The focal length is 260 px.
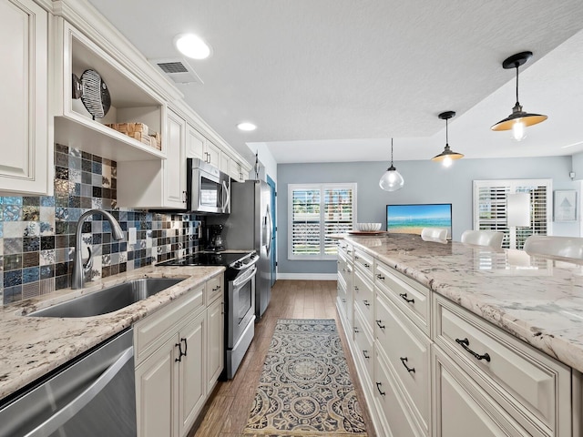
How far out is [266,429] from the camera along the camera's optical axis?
1.59 m

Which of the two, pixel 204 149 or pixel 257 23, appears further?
pixel 204 149

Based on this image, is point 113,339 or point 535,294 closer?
point 535,294

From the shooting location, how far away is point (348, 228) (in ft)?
18.6

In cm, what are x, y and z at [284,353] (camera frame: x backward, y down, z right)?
(-247, 129, -7)

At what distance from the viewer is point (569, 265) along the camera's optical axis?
1.14 meters

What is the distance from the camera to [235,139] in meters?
3.06

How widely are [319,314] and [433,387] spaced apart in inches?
107

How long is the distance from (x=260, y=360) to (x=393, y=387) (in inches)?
55.6

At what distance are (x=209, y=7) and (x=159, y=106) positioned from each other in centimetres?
83

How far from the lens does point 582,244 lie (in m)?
1.63

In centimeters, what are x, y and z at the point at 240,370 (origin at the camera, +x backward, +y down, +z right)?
(-221, 129, -44)

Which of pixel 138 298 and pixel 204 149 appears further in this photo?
pixel 204 149

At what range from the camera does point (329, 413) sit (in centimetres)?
171

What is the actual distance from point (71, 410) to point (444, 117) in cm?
301

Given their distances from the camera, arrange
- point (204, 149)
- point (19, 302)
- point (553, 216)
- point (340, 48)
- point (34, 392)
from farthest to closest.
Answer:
point (553, 216) > point (204, 149) > point (340, 48) > point (19, 302) > point (34, 392)

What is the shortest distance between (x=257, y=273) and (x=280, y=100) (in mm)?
1979

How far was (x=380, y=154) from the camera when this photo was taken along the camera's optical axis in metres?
5.14

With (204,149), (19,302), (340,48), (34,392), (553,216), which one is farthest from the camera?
(553,216)

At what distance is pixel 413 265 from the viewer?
109 centimetres

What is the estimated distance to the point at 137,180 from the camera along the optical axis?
1.82 m

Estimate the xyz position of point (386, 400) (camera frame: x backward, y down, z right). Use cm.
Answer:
(-138, 97, 51)

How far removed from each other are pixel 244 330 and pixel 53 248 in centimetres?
161
